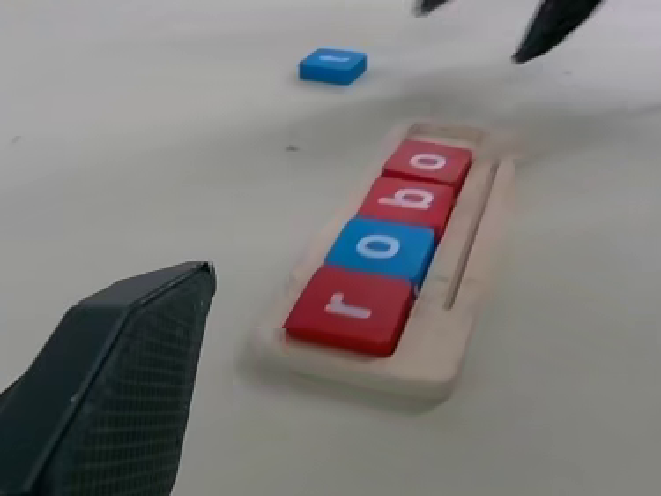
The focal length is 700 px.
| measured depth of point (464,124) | 35.3 cm |
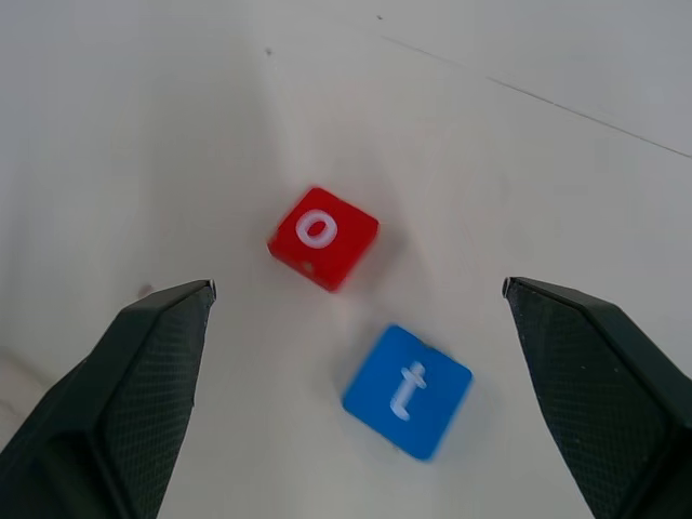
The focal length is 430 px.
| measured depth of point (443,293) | 16.5 cm |
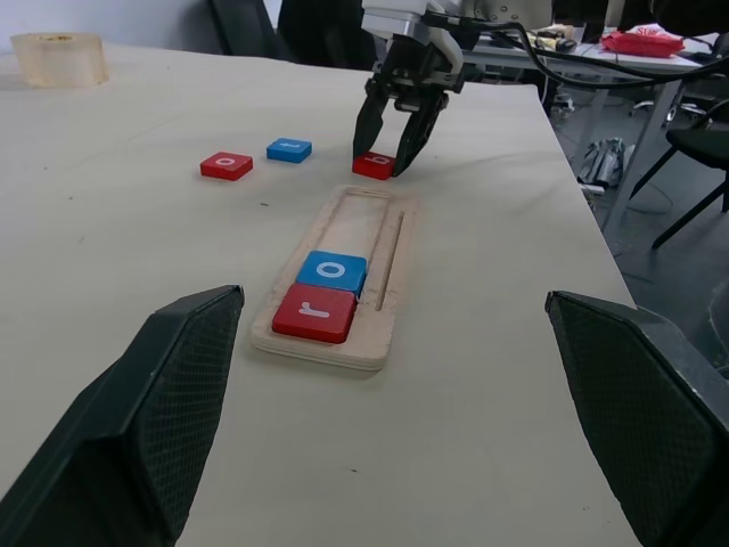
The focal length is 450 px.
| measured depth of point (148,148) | 40.4 cm |
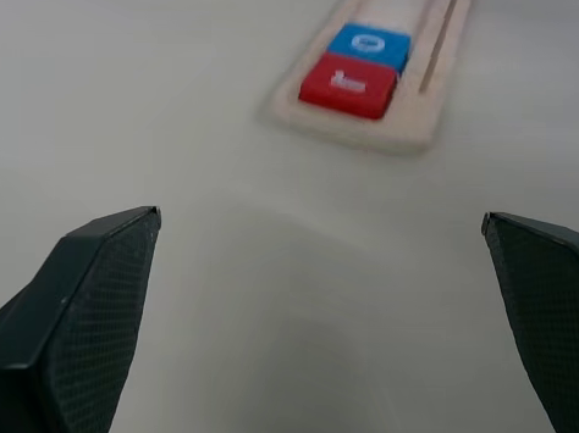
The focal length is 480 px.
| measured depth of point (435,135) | 21.1 cm |
